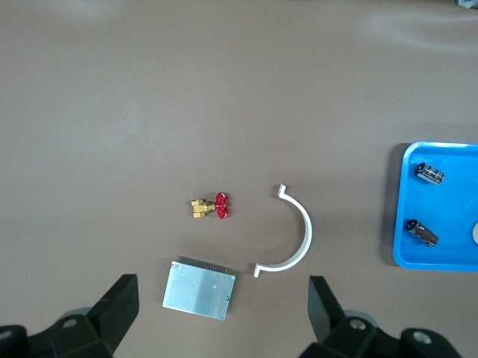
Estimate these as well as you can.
- distance, fingertips to the metal box (centimeters): 44.9
